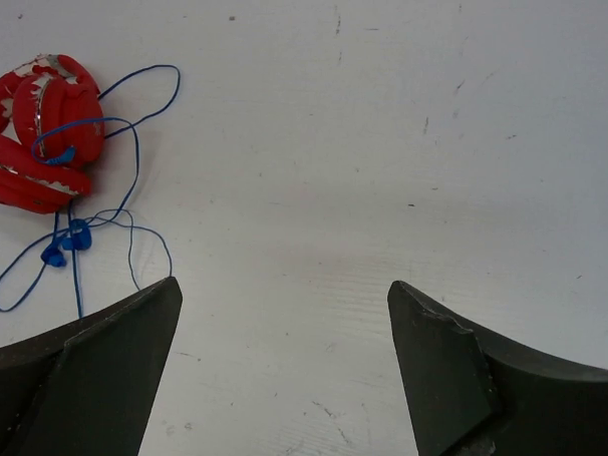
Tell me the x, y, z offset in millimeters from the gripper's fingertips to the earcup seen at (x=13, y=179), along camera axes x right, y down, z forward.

(-222, -70, 160)

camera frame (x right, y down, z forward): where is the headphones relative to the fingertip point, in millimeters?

(-206, -73, 163)

